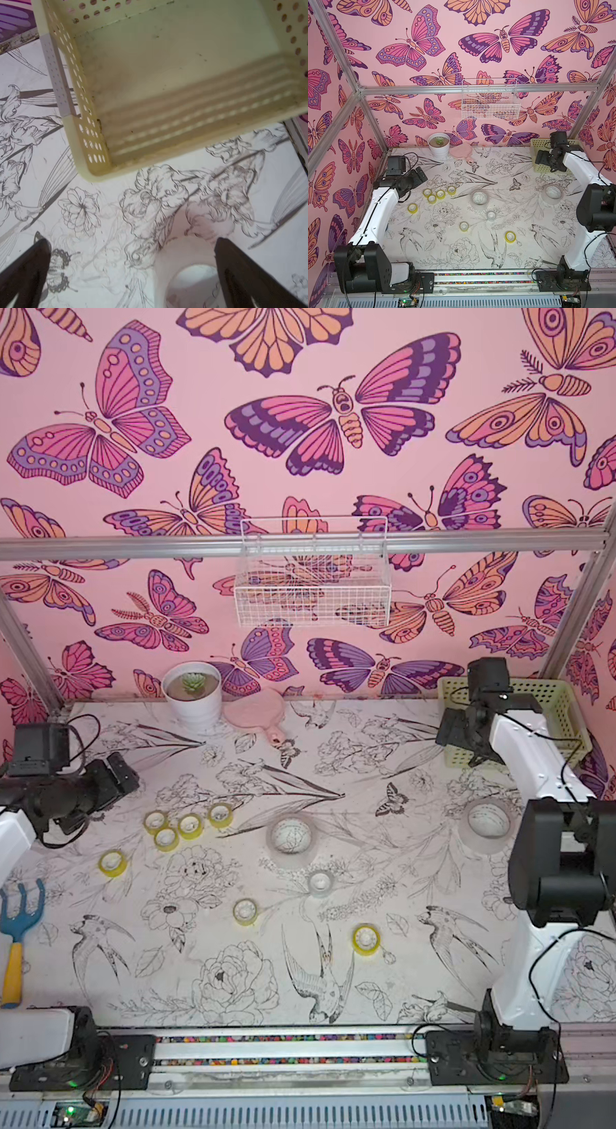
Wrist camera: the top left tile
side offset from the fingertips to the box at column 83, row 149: Left: 5cm
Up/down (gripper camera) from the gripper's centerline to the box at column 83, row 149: Up
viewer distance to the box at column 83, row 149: 16cm
